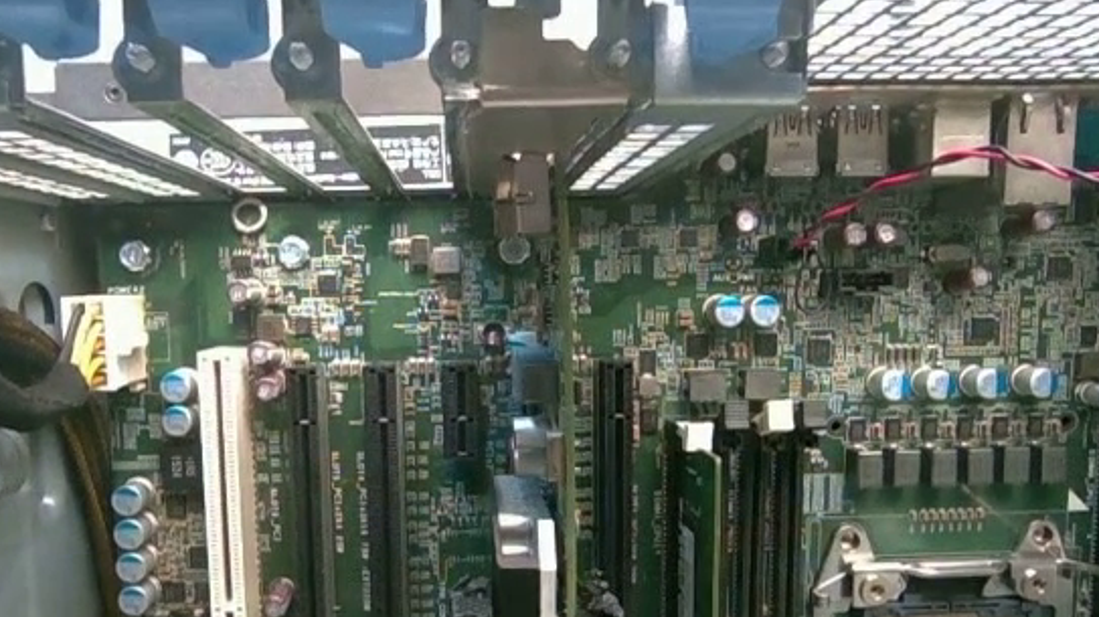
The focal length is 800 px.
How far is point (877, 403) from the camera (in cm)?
21.9
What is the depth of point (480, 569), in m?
0.22
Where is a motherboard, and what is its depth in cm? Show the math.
Position in the image: (810, 446)
Opposite edges: (118, 525), (1097, 449)
Size in the image = √((1097 - 118)² + (525 - 449)²) = 982 px
Real size ≈ 27.0 cm
Distance = focal length × real size / size in the image = 800 × 27.0 / 982 = 22.0 cm
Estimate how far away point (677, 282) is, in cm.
21.4
